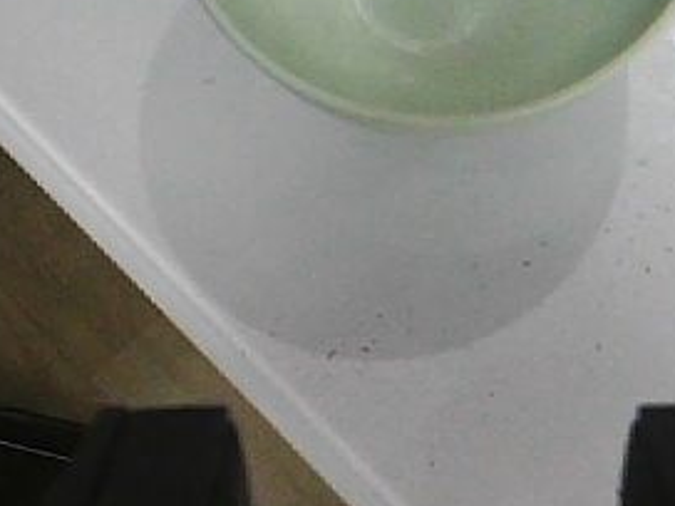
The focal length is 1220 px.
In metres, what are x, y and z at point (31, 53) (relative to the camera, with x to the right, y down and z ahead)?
(-0.088, -0.058, 0.356)

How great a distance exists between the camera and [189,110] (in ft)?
1.14

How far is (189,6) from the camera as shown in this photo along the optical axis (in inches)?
13.99

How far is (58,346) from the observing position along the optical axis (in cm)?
124.7

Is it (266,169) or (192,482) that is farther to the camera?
(266,169)

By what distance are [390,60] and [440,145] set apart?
2.7 centimetres

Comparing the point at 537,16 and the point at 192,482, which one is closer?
the point at 192,482

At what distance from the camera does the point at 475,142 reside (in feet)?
1.11

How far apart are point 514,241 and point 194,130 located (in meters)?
0.10

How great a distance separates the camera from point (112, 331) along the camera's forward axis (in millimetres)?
1243

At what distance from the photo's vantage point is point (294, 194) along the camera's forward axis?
33.9 cm

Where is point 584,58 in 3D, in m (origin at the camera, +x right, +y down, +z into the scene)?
(0.061, -0.048, 0.298)

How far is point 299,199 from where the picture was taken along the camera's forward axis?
1.109 feet

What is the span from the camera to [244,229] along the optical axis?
13.28 inches

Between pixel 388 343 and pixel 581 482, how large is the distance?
61 millimetres

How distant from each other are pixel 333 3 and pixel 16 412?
0.95 meters

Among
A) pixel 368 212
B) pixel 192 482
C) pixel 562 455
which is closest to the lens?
pixel 192 482

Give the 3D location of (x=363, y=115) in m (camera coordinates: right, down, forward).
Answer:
(0.006, -0.032, 0.280)

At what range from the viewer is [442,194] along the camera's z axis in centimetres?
33.5

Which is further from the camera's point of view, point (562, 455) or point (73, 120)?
point (73, 120)

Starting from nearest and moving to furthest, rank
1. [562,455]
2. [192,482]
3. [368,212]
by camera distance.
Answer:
[192,482]
[562,455]
[368,212]

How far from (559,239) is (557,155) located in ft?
0.08
